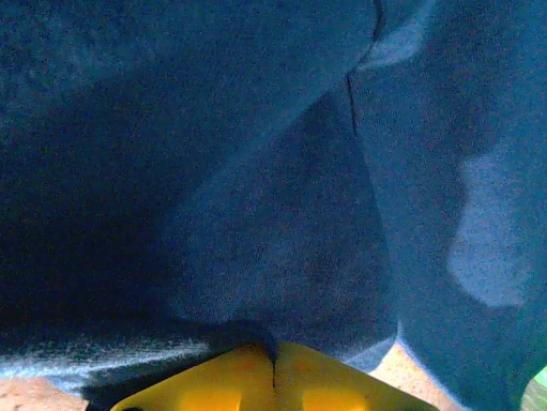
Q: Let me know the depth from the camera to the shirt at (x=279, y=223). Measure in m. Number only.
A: 0.123
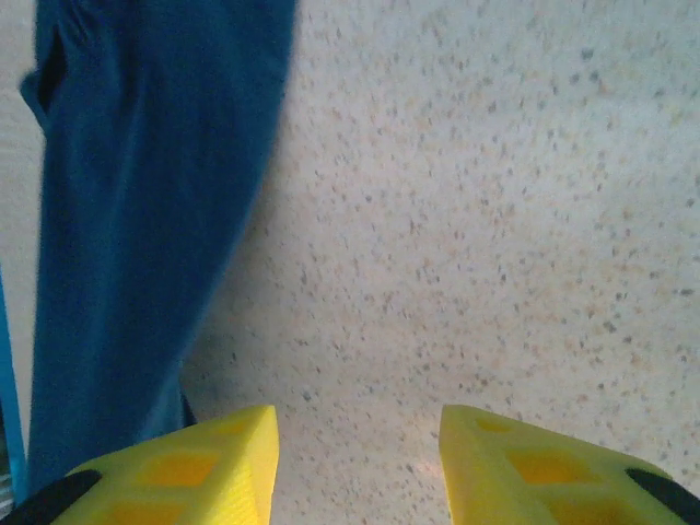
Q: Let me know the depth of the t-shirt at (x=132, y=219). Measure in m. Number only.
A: 0.278
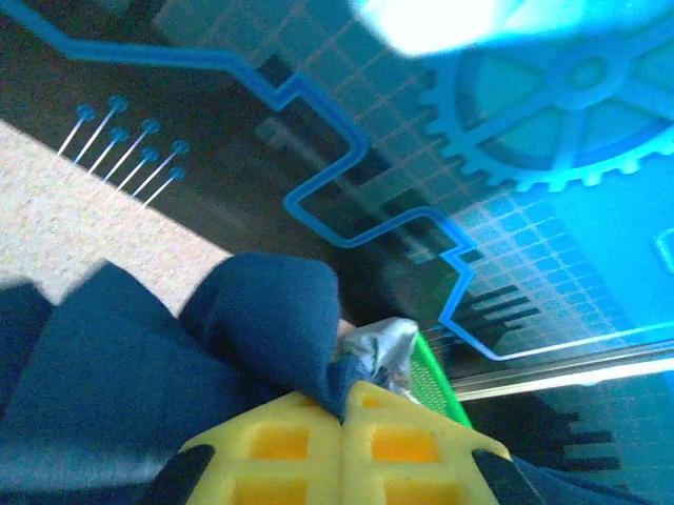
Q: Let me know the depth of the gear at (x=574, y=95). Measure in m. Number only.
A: 0.374
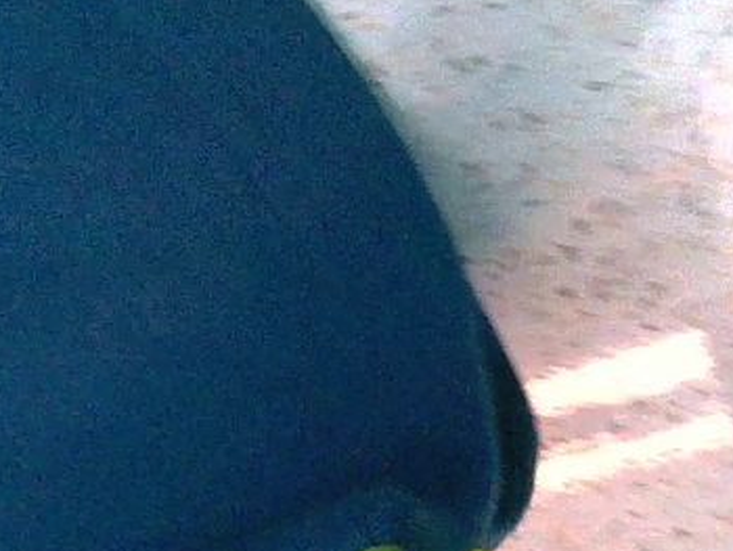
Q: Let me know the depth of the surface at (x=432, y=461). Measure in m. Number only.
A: 0.152
